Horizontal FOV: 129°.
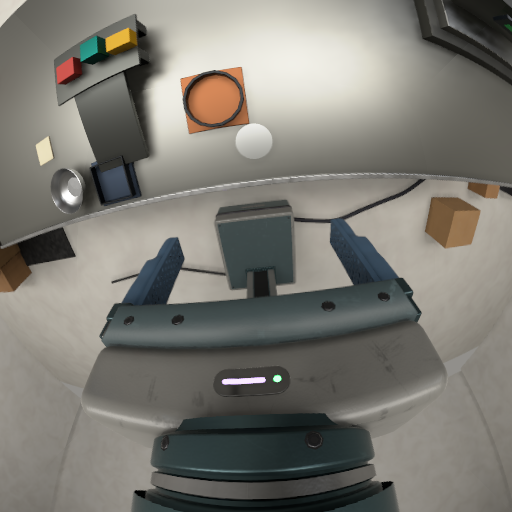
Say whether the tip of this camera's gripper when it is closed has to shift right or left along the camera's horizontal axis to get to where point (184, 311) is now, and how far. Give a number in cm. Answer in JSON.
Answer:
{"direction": "left", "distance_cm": 2.4}

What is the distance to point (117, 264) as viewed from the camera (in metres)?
1.628

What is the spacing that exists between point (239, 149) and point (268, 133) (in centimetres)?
8.1

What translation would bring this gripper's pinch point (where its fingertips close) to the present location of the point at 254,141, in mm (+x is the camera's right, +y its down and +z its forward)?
(-3, -266, 343)

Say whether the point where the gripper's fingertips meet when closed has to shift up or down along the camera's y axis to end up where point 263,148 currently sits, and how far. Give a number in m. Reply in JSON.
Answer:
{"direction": "up", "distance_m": 0.251}

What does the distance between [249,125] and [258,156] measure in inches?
3.22

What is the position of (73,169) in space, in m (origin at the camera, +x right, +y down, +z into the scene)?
(-0.540, -0.256, 0.488)

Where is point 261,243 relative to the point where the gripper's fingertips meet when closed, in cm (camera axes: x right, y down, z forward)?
(3.2, -5.8, 110.6)

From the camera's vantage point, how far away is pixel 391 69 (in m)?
0.386

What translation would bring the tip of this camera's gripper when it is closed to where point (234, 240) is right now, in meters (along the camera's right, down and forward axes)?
(-0.118, -0.074, 1.093)

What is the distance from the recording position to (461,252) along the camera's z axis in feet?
5.343

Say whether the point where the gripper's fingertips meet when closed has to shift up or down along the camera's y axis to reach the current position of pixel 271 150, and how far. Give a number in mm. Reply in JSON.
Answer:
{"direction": "up", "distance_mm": 251}

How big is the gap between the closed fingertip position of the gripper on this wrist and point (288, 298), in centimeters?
9.2

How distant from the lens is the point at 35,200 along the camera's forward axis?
544mm

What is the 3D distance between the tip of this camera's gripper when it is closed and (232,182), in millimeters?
447

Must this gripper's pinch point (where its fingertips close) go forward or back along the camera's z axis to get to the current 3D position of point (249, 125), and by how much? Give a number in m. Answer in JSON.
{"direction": "forward", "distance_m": 0.321}

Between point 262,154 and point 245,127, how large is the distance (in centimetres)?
8.0

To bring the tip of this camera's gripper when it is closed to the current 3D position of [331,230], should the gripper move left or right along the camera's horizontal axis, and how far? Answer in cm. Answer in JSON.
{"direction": "right", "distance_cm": 5.5}

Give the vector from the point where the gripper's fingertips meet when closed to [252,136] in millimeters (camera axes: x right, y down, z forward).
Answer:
(-8, -277, 336)

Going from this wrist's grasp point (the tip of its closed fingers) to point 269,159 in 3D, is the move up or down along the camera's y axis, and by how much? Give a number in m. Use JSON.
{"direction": "up", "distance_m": 0.231}
